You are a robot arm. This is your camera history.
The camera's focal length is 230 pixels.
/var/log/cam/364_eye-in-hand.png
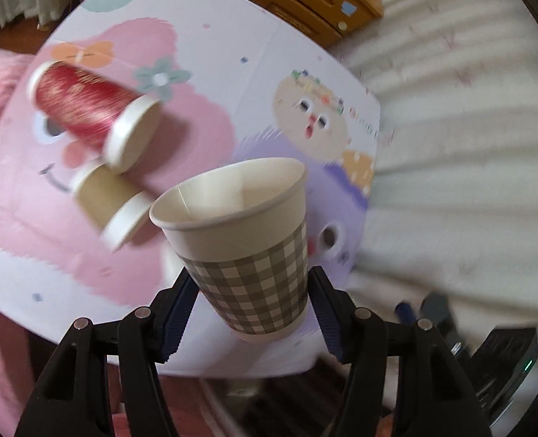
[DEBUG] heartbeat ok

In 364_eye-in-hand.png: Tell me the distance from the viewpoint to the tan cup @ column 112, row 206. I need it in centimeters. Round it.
17 cm
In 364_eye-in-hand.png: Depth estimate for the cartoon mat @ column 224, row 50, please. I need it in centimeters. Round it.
29 cm
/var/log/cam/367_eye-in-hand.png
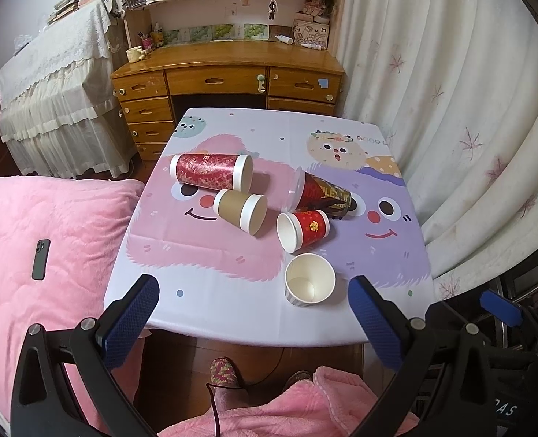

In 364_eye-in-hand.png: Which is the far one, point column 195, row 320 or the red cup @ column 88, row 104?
Point column 195, row 320
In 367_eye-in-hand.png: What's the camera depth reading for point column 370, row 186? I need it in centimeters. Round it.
58 cm
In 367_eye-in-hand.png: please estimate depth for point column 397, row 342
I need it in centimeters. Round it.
7 cm
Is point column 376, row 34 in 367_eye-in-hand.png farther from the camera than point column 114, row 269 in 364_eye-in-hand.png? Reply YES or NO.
YES
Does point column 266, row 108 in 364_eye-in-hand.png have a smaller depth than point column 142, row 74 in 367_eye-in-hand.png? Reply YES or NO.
YES
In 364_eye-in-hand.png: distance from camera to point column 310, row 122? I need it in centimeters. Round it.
38 cm
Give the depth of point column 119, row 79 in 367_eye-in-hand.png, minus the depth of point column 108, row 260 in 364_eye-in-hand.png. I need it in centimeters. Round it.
78 cm
